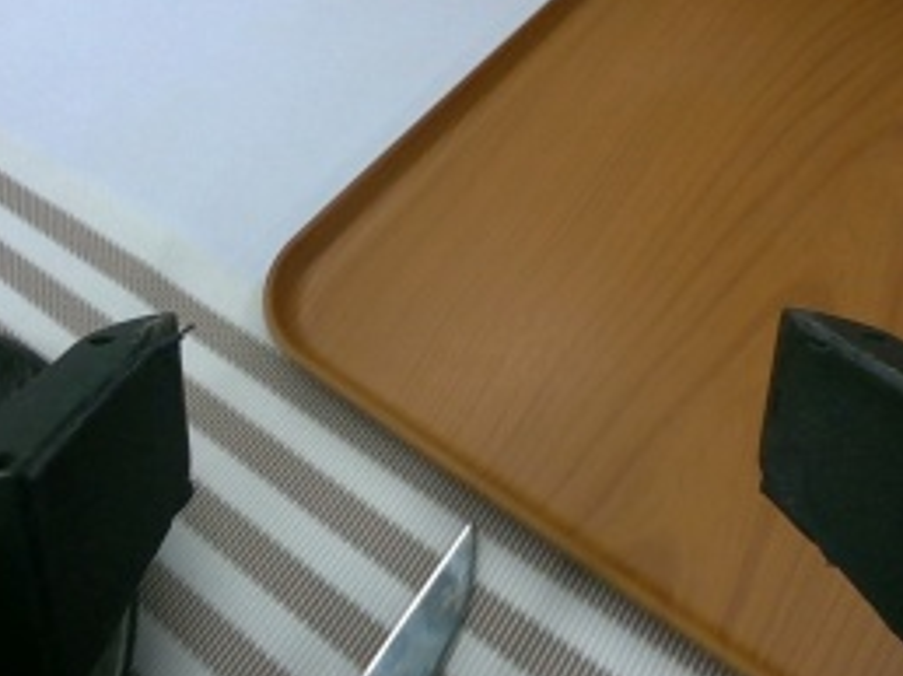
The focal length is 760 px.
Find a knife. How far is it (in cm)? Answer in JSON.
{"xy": [414, 653], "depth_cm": 18.2}
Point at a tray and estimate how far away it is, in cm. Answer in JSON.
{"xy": [810, 141], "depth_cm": 26.8}
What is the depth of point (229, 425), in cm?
22.5
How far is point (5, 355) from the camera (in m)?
0.22
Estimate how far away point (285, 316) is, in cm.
23.8
